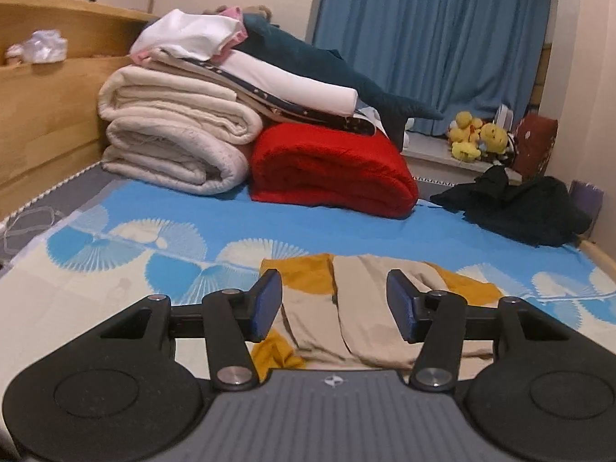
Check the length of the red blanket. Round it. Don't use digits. Fifty-five centimetres
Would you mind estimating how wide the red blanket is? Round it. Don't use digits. Twenty-five centimetres
